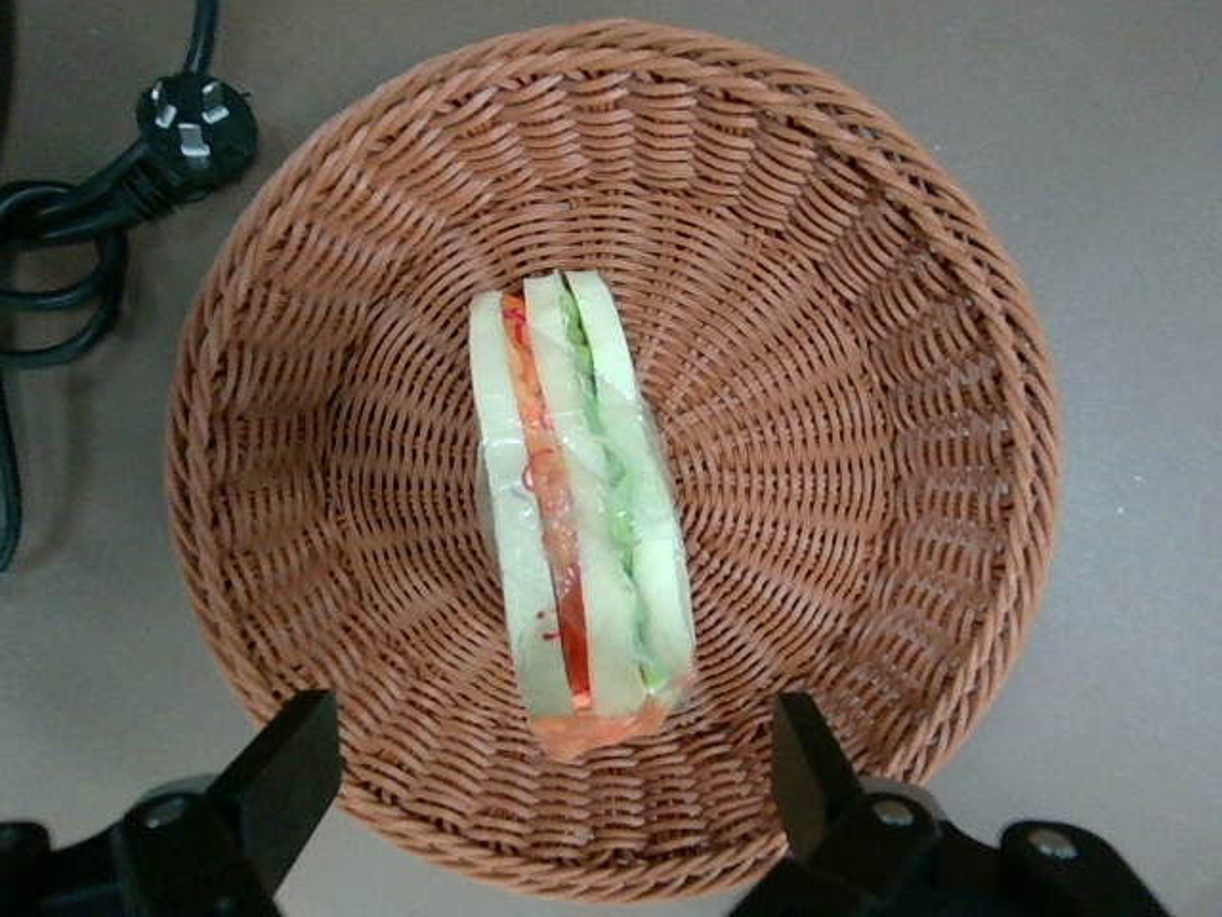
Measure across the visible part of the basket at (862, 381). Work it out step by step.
True span ≈ 28.9 cm
Edge pixels: (228, 678), (992, 237)
Span in pixels = √((992 - 228)² + (678 - 237)²) = 882 px
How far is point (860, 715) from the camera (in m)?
0.270
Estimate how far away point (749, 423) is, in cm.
27.2
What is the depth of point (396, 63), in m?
0.273
